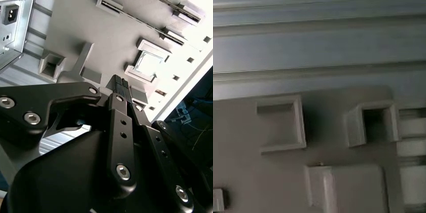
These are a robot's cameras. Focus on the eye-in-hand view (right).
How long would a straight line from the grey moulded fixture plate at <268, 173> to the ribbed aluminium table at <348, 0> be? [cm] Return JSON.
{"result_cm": 16.2}

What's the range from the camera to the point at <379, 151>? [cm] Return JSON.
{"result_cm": 33.5}

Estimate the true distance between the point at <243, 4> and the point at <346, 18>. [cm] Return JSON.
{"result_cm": 8.8}

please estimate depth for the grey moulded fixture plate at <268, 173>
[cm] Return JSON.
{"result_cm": 31.9}

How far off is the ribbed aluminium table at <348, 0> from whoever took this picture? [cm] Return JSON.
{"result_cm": 35.6}

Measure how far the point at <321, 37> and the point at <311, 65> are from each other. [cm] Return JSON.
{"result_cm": 2.5}

